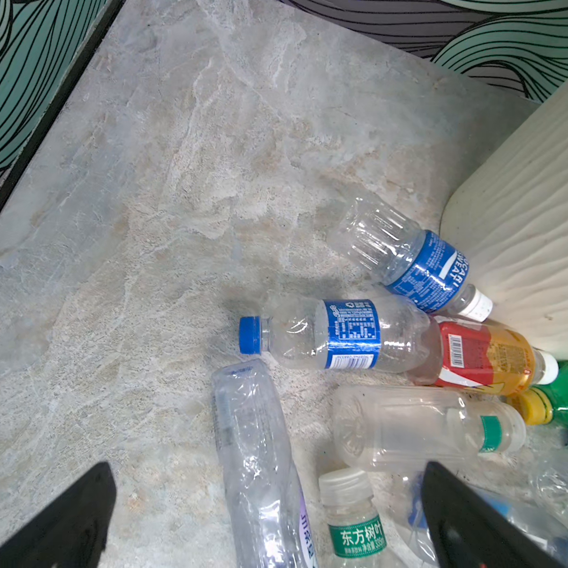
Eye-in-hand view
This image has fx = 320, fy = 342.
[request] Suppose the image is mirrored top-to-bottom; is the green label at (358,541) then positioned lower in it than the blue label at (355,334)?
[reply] No.
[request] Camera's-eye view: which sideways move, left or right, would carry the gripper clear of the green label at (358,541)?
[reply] Left.
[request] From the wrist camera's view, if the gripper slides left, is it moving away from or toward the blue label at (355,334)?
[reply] Away from.
